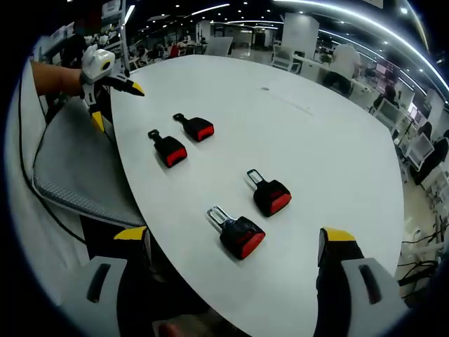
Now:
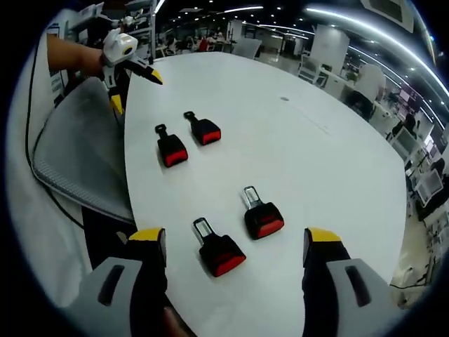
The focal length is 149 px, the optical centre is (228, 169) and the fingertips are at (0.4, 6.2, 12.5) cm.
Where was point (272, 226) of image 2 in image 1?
[281, 201]
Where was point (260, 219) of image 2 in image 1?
[269, 197]
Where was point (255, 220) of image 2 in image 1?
[264, 199]
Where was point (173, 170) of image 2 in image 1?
[175, 169]
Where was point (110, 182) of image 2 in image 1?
[115, 194]
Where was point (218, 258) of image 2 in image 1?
[240, 241]
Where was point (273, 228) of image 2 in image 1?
[283, 203]
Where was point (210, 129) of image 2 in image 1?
[203, 125]
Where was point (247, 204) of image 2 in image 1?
[253, 186]
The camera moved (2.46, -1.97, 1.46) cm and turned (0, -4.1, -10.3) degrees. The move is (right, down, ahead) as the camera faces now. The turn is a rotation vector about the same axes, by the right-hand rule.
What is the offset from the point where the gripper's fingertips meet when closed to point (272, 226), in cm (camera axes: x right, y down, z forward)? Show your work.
In image 1: (281, 201)
Lens distortion: too large to triangulate
Depth ≈ 20.6 cm
Right of the camera ≈ 6.6 cm
Down from the camera ≈ 8.7 cm
From the fingertips = (right, down, depth) - fingertips = (6.6, 8.7, 20.6) - (0.4, 6.2, 12.5) = (6.2, 2.5, 8.1) cm
Would the fingertips close on that exact spot? no
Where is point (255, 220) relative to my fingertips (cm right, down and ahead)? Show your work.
In image 1: (264, 199)
Lens distortion: small
Without the rotation = (264, 199) rotated by (0, 4.1, 10.3) degrees = (269, 207)
Shift in x = 269 - 255 = 14 px
Pixels from centre = 269 - 228 = 41 px
Depth = (focal length · move right - pixels from centre · move ahead) / shift = (149 · 2.46 - 41 · 1.46) / 14 = (366.54 - 59.86) / 14 = 306.68 / 14 = 21.9 cm
Right of the camera ≈ 4.1 cm
Down from the camera ≈ 8.0 cm
From the fingertips = (right, down, depth) - fingertips = (4.1, 8.0, 21.9) - (0.4, 6.2, 12.5) = (3.7, 1.8, 9.4) cm
Would the fingertips close on that exact spot? no
